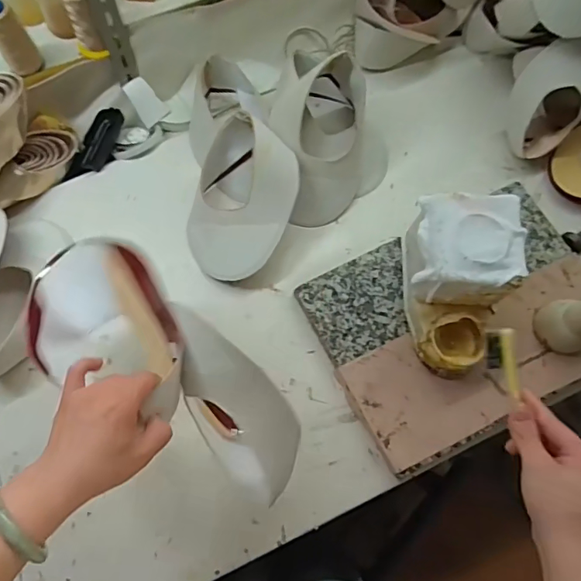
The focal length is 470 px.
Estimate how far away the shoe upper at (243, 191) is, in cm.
67.4
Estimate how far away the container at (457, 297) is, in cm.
59.5
